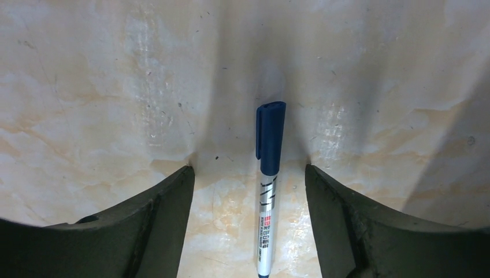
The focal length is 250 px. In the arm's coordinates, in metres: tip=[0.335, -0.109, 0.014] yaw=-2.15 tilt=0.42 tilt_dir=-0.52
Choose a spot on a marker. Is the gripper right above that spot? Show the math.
Marker: at (271, 112)
Going straight down, the gripper lands at: (249, 169)
Offset right in the picture ≈ 0.011 m
Offset up in the picture ≈ 0.040 m
Picture right, in the arm's axes = (cos(yaw), sin(yaw)) = (cos(-2.15), sin(-2.15)) = (-0.547, -0.837)
Picture up, in the arm's axes = (-sin(yaw), cos(yaw)) = (0.837, -0.547)
Move = offset right × picture right + offset up × picture up = 0.011 × (-0.547, -0.837) + 0.040 × (0.837, -0.547) = (0.027, -0.031) m
Target = tip + move = (0.335, -0.109) + (0.027, -0.031) = (0.362, -0.140) m
Distance to move = √(0.027² + (-0.031)²) = 0.041 m
Lined up (within 0.02 m)? 0.041 ≥ 0.02, so no
